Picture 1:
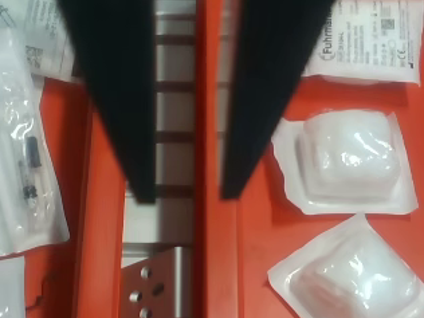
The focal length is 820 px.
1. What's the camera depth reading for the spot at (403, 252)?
477 mm
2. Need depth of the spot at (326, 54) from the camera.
525 mm
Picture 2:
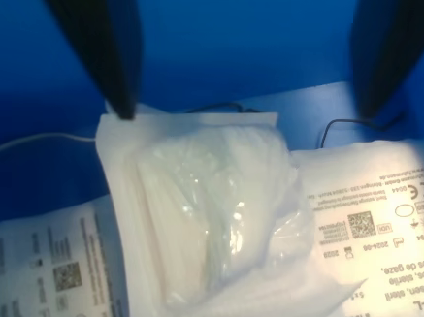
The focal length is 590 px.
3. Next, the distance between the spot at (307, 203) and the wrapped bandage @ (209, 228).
42 mm
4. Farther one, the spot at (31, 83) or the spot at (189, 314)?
The spot at (31, 83)
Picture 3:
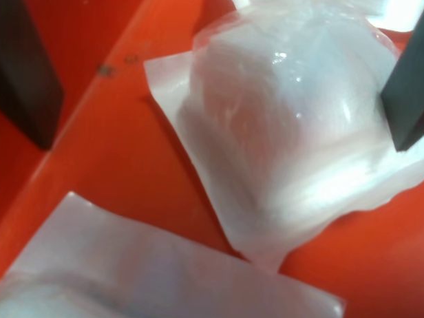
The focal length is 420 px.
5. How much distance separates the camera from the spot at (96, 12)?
139 mm
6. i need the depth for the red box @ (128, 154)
121 mm
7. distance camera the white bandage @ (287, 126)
92 mm
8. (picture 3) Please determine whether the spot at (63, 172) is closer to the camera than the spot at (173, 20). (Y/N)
Y
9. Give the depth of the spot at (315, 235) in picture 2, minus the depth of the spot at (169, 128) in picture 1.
-310 mm
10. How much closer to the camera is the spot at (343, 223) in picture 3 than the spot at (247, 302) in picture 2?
84 mm
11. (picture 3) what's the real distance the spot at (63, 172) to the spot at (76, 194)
12 mm
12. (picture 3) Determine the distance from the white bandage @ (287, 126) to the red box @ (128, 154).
50 mm
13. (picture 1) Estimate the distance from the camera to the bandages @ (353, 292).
426 mm
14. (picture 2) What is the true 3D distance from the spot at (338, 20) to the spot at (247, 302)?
104 mm
